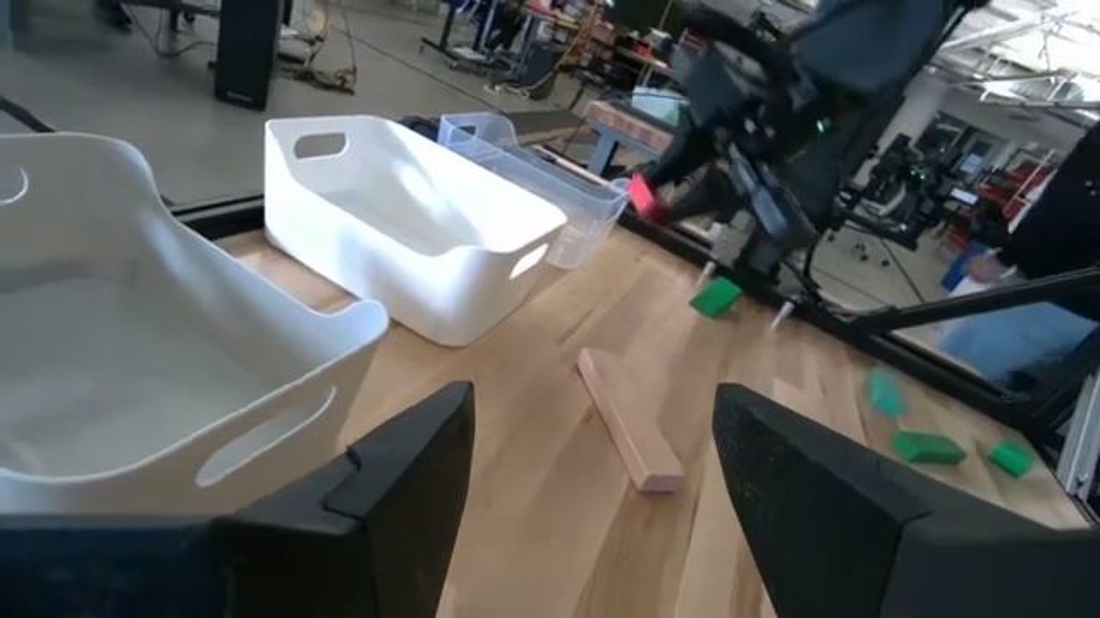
To grasp the tan plank, what opening width is needed? (Unit: mm) Answer: Approximately 30 mm
